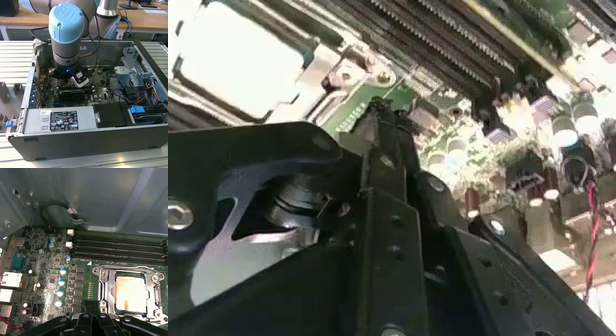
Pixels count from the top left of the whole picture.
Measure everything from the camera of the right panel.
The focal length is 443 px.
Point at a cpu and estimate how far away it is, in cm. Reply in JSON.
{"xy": [239, 58], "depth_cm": 16.4}
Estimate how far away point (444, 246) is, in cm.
9.6
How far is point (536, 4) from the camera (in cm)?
13.6
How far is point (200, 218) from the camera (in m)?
0.07
